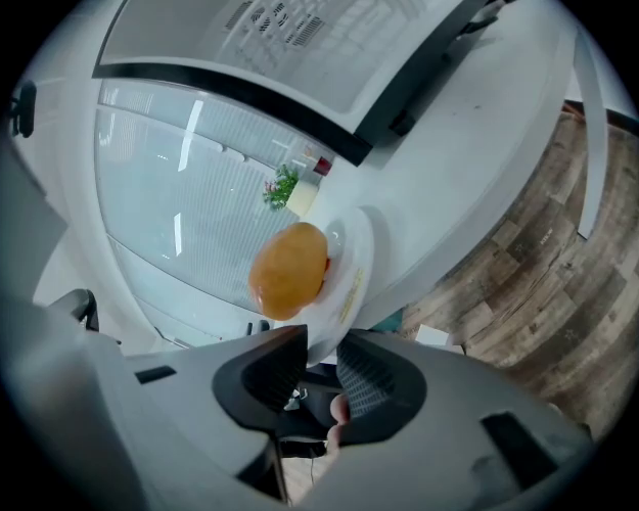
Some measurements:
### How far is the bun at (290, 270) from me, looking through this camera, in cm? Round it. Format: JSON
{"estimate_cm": 11}

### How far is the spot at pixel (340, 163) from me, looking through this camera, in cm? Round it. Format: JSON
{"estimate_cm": 36}

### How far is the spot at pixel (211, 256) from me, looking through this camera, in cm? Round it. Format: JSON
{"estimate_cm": 85}

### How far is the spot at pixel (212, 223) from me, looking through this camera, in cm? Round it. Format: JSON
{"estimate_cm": 71}

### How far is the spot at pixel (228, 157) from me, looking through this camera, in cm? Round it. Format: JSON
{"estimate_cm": 52}

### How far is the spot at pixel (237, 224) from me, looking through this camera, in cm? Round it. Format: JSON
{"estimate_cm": 72}

